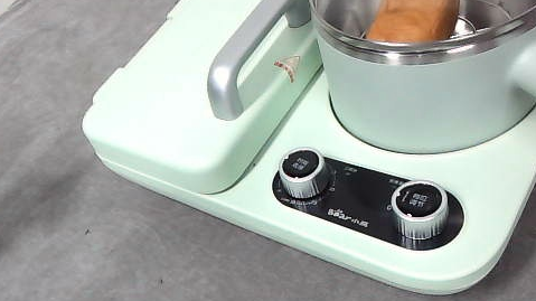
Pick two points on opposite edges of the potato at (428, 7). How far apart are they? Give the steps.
True size ≈ 5.5 cm
Edge pixels: (379, 7), (459, 7)
Apparent size = 459 − 379 = 80 px
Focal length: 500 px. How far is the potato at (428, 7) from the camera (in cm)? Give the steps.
Distance from the camera = focal length × true size / apparent size = 500 × 5.5 / 80 = 34.4 cm
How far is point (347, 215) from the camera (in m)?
0.35
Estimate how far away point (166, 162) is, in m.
0.39
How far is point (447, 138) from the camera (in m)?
0.34
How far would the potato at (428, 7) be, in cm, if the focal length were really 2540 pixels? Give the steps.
Distance from the camera = focal length × true size / apparent size = 2540 × 5.5 / 80 = 174.6 cm
